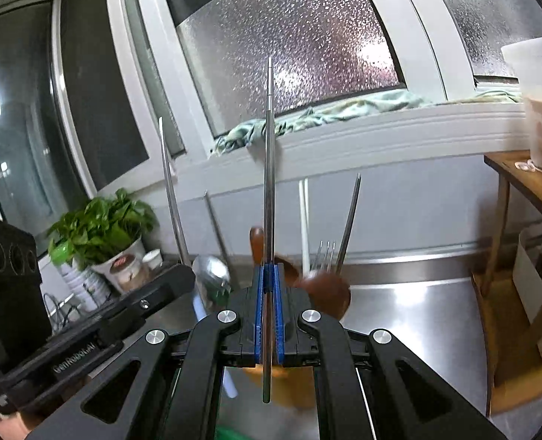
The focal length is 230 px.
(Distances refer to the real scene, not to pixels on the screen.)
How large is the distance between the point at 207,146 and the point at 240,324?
36.1 cm

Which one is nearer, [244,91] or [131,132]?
[244,91]

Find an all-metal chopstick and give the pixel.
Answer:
(269, 150)

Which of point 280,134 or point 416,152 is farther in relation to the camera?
point 280,134

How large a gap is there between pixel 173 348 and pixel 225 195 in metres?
0.348

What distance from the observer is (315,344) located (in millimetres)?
67

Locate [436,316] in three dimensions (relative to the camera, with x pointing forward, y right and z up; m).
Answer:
(0.231, 0.225, -0.132)

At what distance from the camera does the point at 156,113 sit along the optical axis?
1.237 ft

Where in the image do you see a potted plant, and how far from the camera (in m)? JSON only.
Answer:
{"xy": [99, 228], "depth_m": 0.444}

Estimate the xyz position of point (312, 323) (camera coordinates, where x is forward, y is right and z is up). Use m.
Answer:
(0.074, 0.015, -0.037)

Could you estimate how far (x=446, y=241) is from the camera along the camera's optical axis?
26.7 centimetres

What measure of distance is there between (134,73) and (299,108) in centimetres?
34.5

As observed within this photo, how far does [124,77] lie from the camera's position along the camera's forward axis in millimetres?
341

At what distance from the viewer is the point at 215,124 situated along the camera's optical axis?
38.1 cm

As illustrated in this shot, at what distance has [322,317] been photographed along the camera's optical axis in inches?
3.05

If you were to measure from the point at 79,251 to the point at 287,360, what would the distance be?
65.1 centimetres

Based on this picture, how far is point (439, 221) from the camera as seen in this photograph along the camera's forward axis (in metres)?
0.261

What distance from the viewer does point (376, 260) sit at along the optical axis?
12.57 inches

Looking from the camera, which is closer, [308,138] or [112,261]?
[308,138]
